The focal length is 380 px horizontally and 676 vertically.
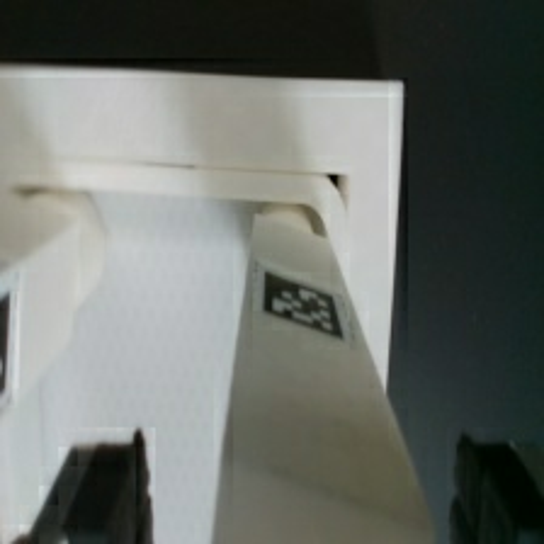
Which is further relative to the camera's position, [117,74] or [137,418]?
[137,418]

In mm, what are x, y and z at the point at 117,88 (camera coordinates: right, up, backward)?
(-61, 39, -148)

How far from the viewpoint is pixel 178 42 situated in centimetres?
17.2

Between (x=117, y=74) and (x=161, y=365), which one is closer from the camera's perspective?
(x=117, y=74)

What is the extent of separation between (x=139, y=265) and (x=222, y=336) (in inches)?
1.74

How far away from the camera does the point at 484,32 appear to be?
172 millimetres

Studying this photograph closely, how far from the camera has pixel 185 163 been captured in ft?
0.511

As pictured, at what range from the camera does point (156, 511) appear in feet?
0.673

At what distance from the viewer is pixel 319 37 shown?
0.172 m

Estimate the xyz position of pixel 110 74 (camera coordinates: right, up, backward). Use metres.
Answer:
(-0.063, 0.042, -0.147)

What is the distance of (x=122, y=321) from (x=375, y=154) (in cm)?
12.8

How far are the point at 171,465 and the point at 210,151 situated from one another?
10.1 cm

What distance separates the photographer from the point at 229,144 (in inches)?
6.01

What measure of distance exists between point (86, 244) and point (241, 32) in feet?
0.278

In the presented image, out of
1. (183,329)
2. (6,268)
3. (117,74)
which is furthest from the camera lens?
(183,329)

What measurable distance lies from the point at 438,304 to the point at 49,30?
195 millimetres

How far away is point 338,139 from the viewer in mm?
152

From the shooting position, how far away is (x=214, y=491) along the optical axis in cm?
20.4

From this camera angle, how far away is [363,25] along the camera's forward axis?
6.75 inches

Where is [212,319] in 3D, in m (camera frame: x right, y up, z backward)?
(-0.032, -0.014, -0.190)

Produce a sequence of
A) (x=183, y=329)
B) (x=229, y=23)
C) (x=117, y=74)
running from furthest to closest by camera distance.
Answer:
(x=183, y=329) → (x=229, y=23) → (x=117, y=74)

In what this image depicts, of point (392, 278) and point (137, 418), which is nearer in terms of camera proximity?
point (392, 278)

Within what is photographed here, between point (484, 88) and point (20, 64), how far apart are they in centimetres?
21.1
